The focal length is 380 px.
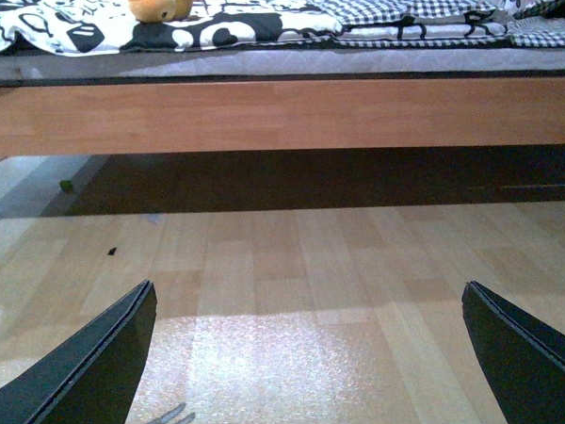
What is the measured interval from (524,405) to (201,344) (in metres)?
0.730

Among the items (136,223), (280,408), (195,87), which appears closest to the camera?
(280,408)

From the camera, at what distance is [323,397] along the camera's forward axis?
2.108 ft

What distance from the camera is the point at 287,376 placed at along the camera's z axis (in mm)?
681

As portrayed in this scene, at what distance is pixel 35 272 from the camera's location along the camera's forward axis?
0.908m

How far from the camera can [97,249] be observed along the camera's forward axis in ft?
3.251

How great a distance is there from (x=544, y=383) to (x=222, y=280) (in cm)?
86.3

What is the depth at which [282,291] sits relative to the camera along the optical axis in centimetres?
87.9

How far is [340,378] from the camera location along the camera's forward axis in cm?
67.7

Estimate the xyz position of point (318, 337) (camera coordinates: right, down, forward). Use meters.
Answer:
(0.074, 0.256, 0.763)

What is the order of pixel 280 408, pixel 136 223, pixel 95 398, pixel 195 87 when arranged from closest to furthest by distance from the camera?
pixel 95 398
pixel 280 408
pixel 195 87
pixel 136 223

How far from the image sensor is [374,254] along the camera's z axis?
0.990 meters

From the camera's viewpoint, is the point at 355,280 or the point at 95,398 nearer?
the point at 95,398

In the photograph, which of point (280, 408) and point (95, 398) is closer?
point (95, 398)

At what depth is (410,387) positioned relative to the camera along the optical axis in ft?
2.152

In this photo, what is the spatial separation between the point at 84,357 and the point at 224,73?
862 mm

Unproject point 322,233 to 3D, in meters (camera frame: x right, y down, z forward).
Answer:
(0.113, 0.060, 1.068)

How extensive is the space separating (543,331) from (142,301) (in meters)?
0.091

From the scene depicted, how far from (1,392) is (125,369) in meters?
0.024

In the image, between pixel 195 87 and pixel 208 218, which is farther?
pixel 208 218

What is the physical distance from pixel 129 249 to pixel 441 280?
2.633 ft

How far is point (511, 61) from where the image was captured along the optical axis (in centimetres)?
89.9

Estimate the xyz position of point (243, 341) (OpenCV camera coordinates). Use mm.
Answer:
(-78, 260, 751)
